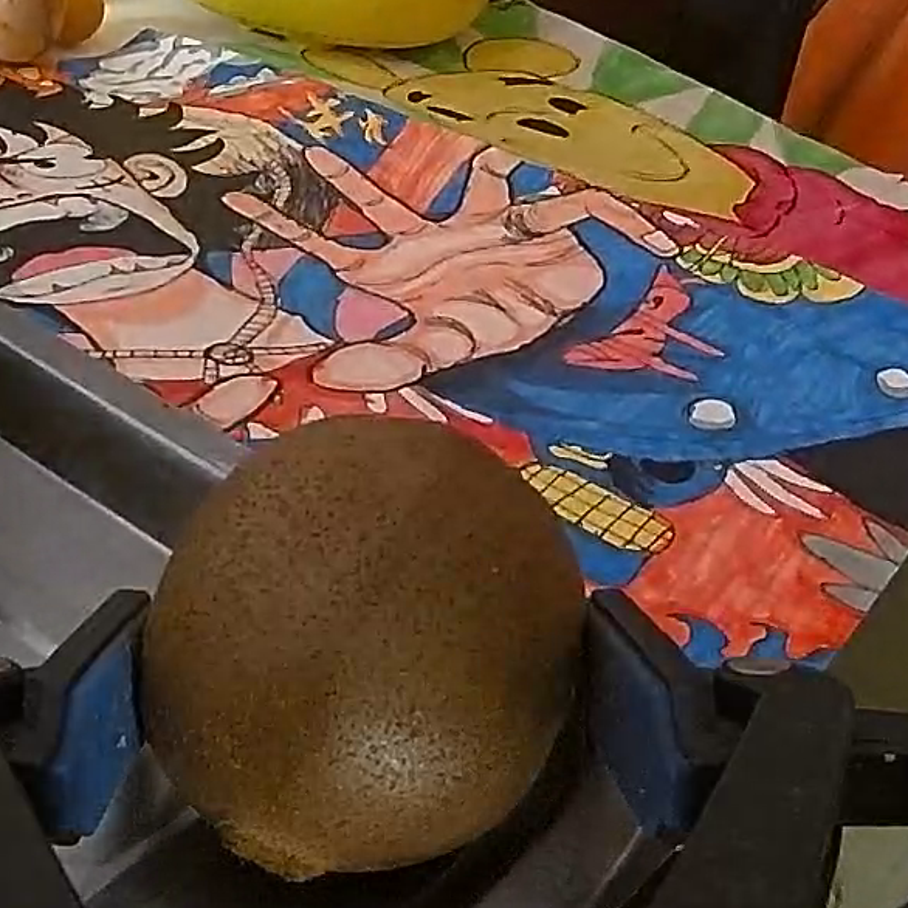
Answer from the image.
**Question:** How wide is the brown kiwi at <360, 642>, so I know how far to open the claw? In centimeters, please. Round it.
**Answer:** 5

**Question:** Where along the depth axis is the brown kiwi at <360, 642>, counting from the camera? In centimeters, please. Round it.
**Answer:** 11

